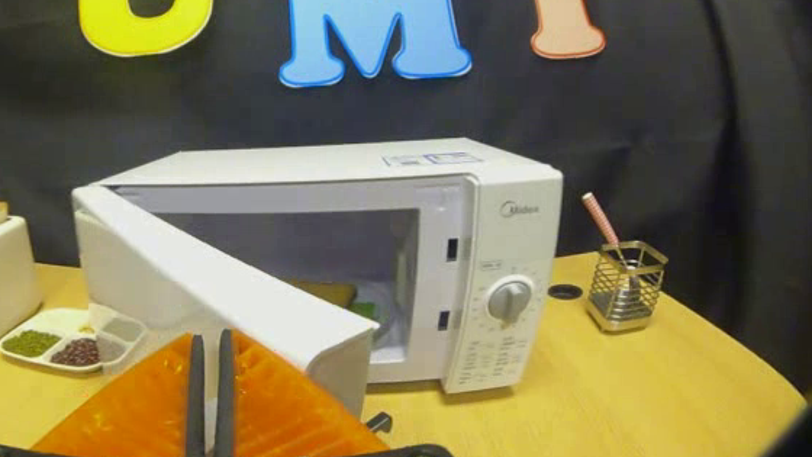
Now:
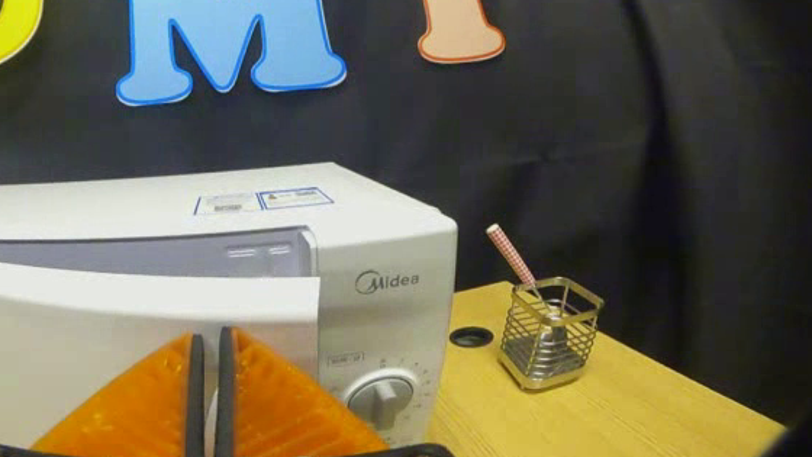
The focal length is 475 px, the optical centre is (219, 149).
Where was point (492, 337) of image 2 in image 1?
[581, 292]
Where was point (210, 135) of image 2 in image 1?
[359, 115]
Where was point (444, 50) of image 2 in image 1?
[553, 46]
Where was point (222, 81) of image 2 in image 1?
[369, 69]
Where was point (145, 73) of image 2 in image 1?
[304, 60]
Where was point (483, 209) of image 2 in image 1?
[583, 185]
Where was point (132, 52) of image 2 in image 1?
[293, 42]
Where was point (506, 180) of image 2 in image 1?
[603, 162]
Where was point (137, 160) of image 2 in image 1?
[298, 134]
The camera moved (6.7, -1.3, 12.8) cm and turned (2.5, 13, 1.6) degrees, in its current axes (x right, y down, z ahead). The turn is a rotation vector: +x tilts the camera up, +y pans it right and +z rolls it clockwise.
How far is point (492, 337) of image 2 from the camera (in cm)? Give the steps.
Same point in image 1: (581, 292)
Lens distortion: too large to triangulate
Depth by eye ≈ 46.0 cm
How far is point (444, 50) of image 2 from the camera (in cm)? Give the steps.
Same point in image 1: (553, 46)
Lens distortion: too large to triangulate
Depth by eye ≈ 65.0 cm
